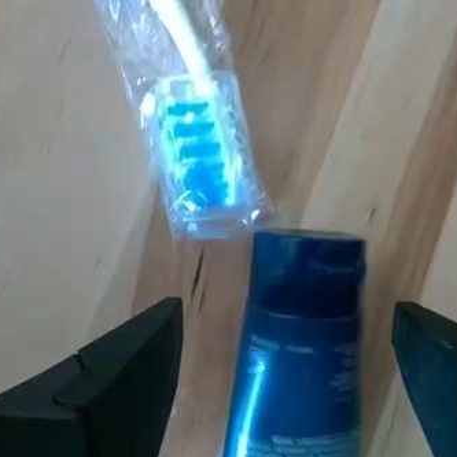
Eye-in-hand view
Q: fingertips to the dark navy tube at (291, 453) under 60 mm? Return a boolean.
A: true
